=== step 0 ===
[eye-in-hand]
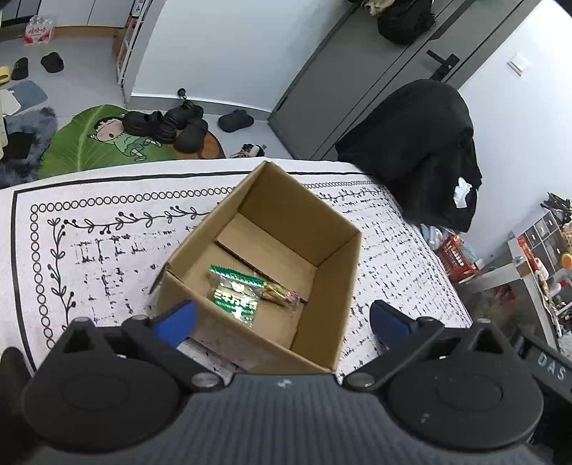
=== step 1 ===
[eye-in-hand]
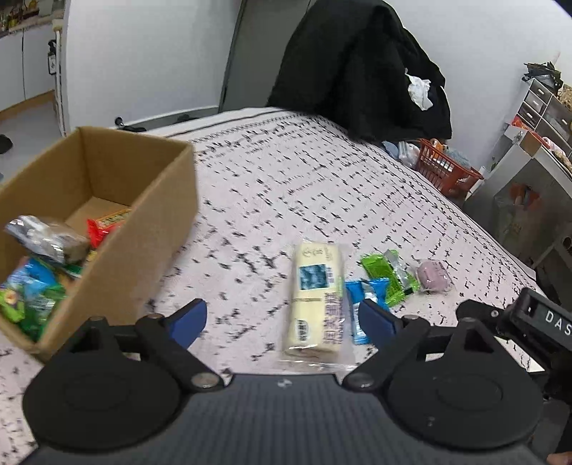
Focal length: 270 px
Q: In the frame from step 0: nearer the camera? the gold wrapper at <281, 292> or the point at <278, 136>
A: the gold wrapper at <281, 292>
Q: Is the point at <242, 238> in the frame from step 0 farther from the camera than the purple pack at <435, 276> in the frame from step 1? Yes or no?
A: yes
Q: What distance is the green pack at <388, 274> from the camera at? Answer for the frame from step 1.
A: 25.9 cm
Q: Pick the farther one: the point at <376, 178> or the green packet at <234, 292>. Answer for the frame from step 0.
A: the point at <376, 178>
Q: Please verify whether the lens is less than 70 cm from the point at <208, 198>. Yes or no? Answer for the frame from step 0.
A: yes
